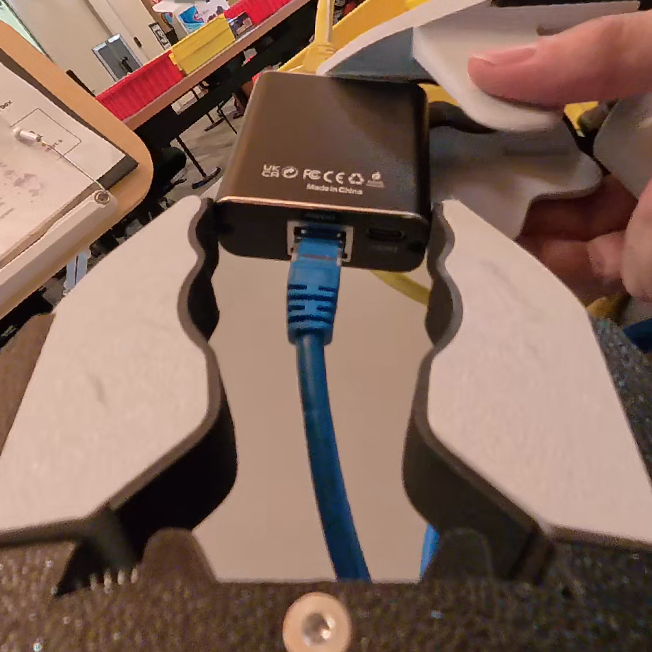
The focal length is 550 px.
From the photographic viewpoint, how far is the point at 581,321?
0.295 feet

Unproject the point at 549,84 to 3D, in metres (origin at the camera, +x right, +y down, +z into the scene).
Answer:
(0.054, -0.059, 0.126)

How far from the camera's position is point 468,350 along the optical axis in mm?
85

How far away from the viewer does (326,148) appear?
13.7 cm

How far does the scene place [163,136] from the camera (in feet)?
5.94

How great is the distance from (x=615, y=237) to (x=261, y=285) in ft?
0.91

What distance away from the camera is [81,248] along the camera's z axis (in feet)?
1.41

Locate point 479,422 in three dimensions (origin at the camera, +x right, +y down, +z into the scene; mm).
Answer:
(20, 12, 75)

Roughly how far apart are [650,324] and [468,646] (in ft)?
0.59

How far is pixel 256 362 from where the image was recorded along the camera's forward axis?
13.14 inches

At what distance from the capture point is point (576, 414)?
0.08 metres

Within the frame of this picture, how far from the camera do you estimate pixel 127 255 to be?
10.3 centimetres

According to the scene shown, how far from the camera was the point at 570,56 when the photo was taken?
0.12 metres

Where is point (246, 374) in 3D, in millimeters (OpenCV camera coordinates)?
(-46, 24, 330)
